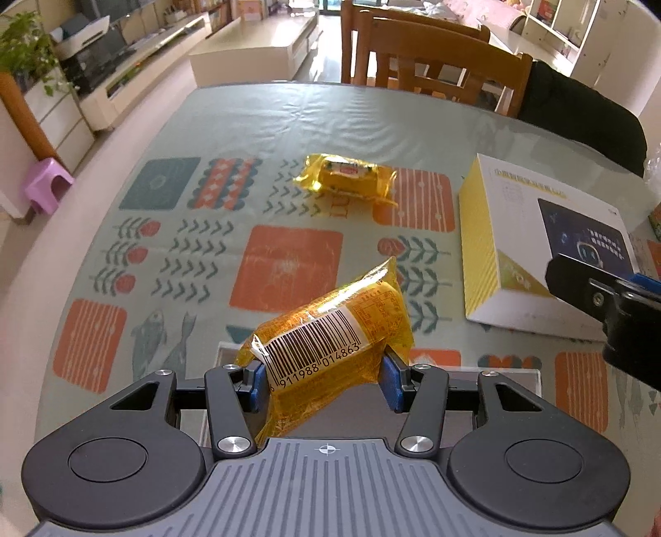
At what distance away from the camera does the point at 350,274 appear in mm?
309

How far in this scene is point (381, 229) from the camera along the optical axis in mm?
335

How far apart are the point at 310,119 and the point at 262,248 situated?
24.5 centimetres

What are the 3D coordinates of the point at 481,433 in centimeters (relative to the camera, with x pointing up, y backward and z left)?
(-3.6, -6.1, -3.7)

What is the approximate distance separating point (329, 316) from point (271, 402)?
0.145 ft

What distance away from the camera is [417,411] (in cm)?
7.6

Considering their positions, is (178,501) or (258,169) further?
(258,169)

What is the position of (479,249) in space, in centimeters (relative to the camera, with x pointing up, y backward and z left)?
(3.3, -27.3, -14.8)

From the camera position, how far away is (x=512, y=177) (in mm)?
287

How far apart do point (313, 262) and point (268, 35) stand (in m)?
2.128

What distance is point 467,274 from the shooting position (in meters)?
0.294

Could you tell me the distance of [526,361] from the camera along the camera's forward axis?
266 millimetres

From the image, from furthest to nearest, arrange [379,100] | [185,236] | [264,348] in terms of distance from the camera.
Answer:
[379,100] > [185,236] > [264,348]

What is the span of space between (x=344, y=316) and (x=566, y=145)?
26.14 inches

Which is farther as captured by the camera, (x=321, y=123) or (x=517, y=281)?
(x=321, y=123)

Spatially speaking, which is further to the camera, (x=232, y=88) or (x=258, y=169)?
(x=232, y=88)

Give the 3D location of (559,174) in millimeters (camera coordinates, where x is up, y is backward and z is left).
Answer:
(190, -404, -406)

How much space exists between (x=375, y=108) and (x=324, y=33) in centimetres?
298.7

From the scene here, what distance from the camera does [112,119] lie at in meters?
1.615

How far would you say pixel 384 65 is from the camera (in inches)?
28.74

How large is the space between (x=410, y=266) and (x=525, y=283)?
0.122m

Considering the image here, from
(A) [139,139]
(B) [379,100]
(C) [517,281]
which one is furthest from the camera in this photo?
(A) [139,139]

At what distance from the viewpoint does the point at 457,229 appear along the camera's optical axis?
1.111ft
